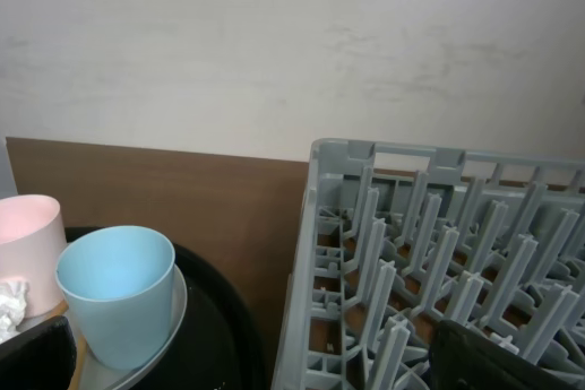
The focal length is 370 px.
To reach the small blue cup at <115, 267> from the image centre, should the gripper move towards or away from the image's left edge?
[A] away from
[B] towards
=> [B] towards
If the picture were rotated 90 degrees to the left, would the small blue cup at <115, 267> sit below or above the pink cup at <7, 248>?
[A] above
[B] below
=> [A] above
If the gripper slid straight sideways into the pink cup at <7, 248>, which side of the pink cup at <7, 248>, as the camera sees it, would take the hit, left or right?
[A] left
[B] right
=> [B] right
